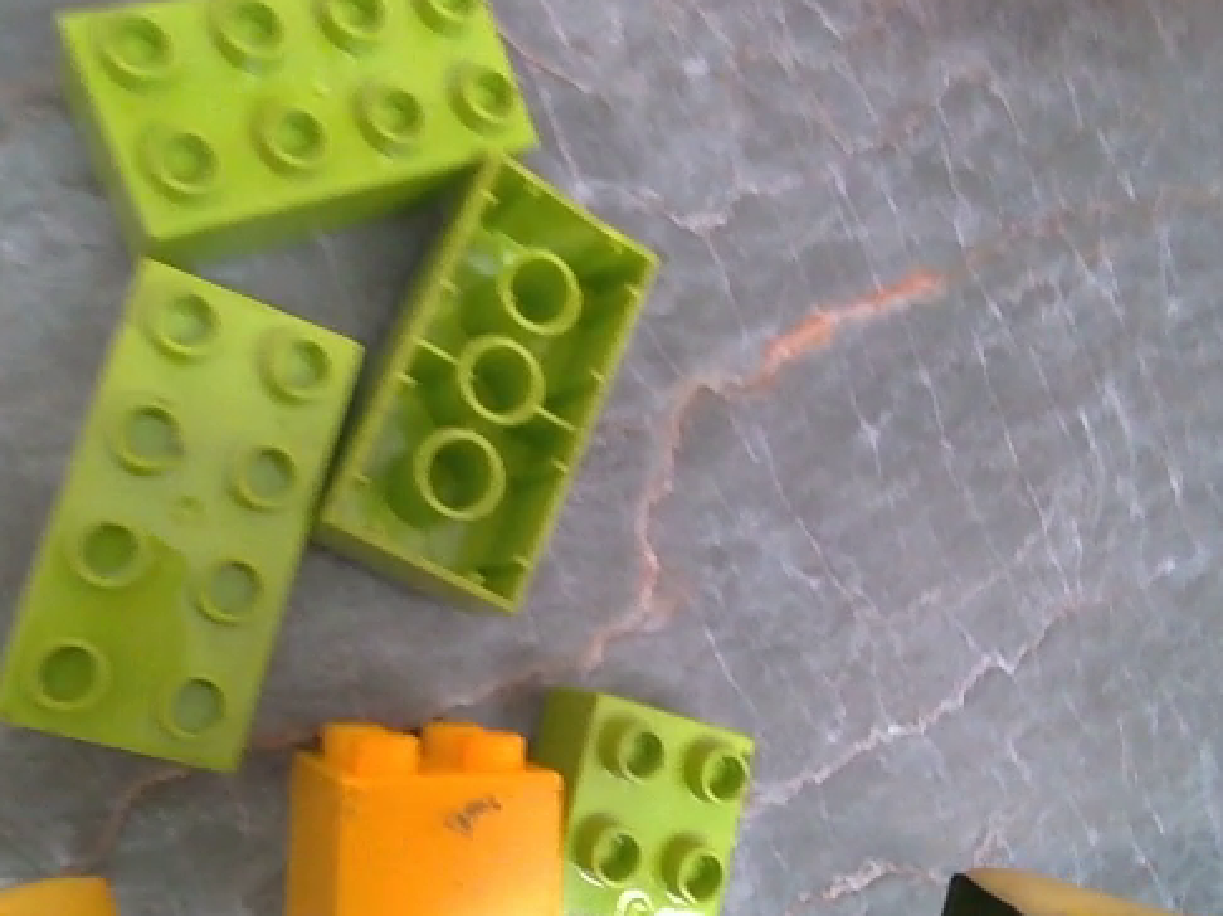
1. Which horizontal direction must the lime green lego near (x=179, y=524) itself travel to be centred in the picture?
Right.
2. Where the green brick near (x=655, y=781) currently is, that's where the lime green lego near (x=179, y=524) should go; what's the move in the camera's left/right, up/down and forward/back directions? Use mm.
Right by 67 mm / down by 40 mm / forward by 27 mm.
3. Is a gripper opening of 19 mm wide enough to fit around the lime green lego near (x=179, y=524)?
No.
